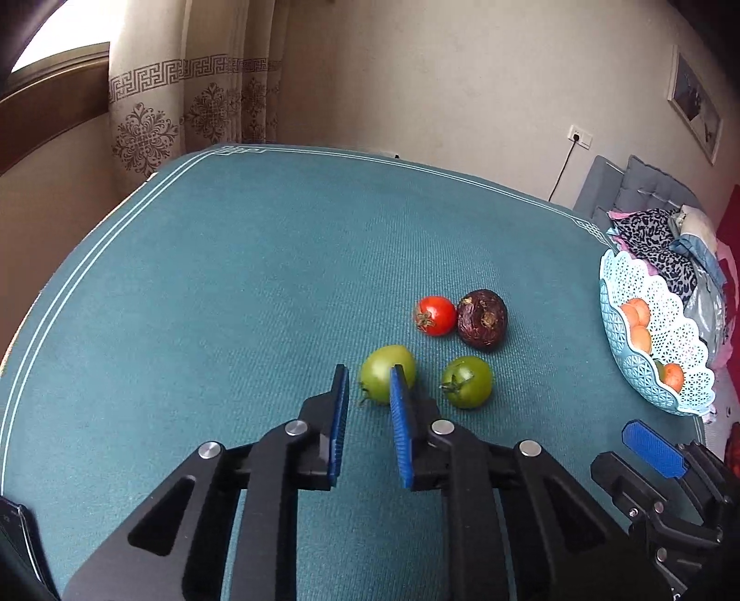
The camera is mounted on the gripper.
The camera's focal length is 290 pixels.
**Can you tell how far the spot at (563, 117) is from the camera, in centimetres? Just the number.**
98.1

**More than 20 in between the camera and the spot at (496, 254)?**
no

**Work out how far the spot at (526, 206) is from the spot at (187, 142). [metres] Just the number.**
0.721

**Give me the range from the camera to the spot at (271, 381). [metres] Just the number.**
0.147

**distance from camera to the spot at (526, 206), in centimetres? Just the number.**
40.3

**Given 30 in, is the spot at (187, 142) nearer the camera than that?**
yes

